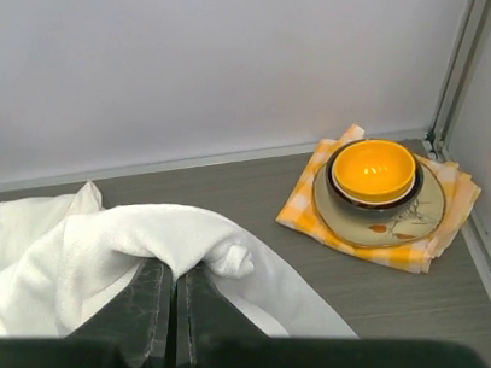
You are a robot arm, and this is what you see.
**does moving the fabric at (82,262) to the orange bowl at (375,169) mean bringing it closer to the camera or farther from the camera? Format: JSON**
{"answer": "farther"}

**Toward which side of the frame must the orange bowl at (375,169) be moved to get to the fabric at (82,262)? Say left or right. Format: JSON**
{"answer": "left"}

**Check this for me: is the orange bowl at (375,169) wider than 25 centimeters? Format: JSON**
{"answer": false}

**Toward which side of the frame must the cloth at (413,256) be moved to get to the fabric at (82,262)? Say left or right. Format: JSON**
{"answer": "left"}

